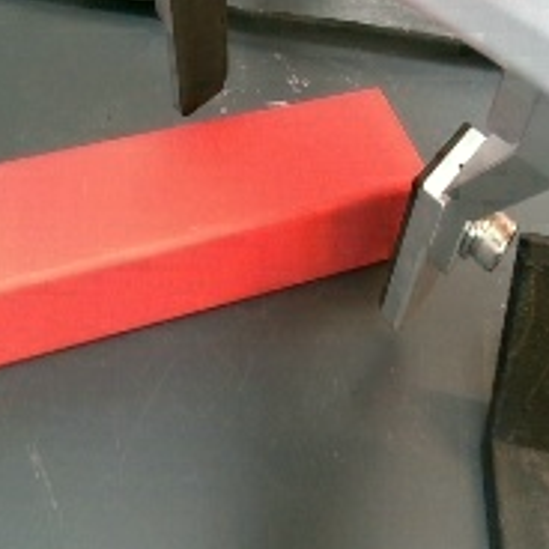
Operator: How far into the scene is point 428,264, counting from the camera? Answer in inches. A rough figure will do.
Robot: The camera is 5 inches from point 428,264.
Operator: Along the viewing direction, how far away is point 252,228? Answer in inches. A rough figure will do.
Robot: Maybe 5 inches.
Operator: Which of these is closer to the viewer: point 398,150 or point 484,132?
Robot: That would be point 398,150.
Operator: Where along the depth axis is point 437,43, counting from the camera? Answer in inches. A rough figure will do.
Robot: Roughly 9 inches from the viewpoint.
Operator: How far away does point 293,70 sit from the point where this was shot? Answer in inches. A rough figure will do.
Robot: Point 293,70 sits about 9 inches away.
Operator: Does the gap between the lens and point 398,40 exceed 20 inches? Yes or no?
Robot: no
